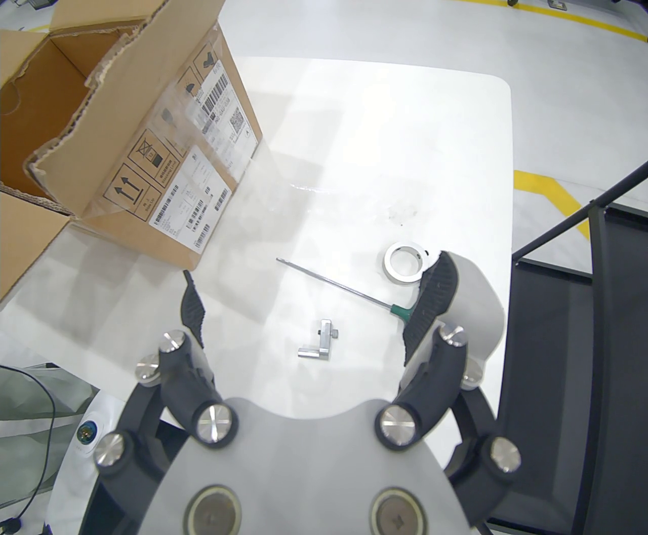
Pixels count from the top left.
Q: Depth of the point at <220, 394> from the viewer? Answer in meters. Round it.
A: ~0.27 m.
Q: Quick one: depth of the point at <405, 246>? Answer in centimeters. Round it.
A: ~28 cm.
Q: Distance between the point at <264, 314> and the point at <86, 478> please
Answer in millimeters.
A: ~606 mm.
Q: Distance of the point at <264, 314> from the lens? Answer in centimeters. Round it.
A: ~29 cm.
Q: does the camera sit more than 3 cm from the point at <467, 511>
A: Yes.
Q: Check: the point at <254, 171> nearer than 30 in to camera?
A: Yes.
